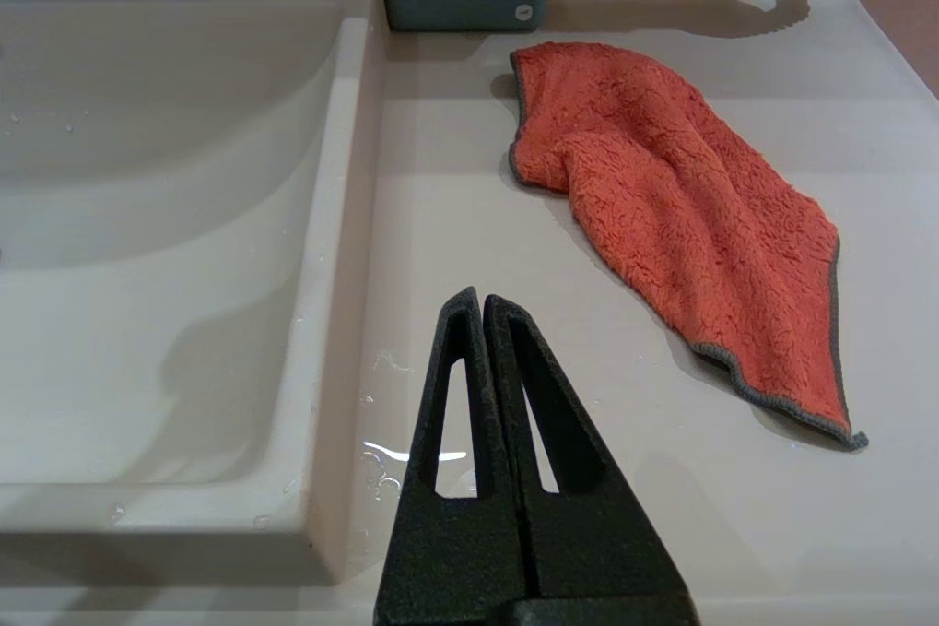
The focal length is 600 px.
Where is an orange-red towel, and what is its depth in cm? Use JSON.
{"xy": [680, 222], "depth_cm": 30.1}
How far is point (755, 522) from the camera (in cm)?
22.9
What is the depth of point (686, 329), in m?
0.277
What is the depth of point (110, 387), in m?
0.318
